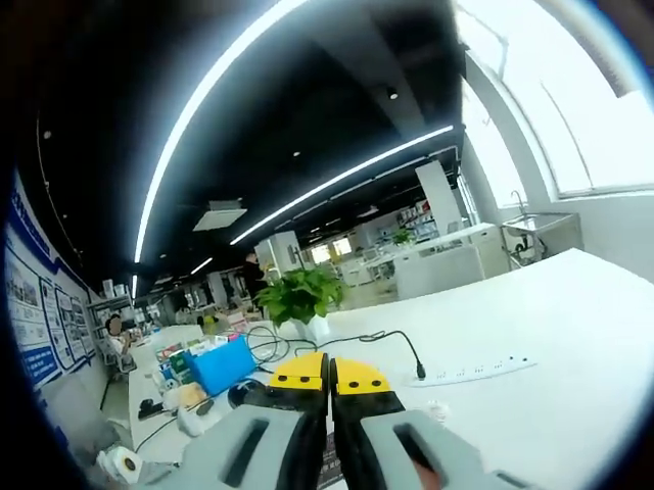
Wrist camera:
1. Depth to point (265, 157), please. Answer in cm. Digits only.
279.1
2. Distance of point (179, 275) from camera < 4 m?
no
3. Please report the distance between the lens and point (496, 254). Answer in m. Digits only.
2.229
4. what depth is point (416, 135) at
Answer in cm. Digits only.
328.3
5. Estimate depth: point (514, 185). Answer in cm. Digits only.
192.4
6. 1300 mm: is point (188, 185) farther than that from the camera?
yes
